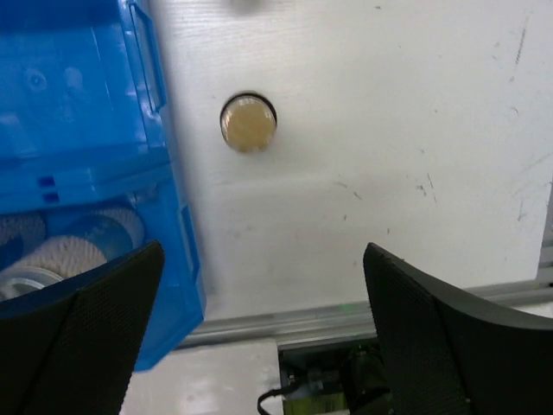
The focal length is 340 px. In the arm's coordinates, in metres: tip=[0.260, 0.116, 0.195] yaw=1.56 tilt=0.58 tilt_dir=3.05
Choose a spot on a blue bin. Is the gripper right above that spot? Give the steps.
Blue bin: pixel (87, 143)
Spot straight below the gripper: (259, 169)
Offset right in the picture ≈ -0.159 m
Offset up in the picture ≈ 0.025 m
Picture right, in the arm's axes = (cos(yaw), sin(yaw)) = (cos(1.56), sin(1.56)) = (0.011, 1.000)
Picture up, in the arm's axes = (-sin(yaw), cos(yaw)) = (-1.000, 0.011)
Move = offset right * picture right + offset up * picture up = -0.159 * (0.011, 1.000) + 0.025 * (-1.000, 0.011) = (-0.027, -0.159) m
Target = tip + move = (0.260, 0.116) + (-0.027, -0.159) = (0.233, -0.043) m
Length of the move = sqrt((-0.027)^2 + (-0.159)^2) = 0.161 m
Lined up (within 0.02 m)? 0.161 >= 0.02, so no
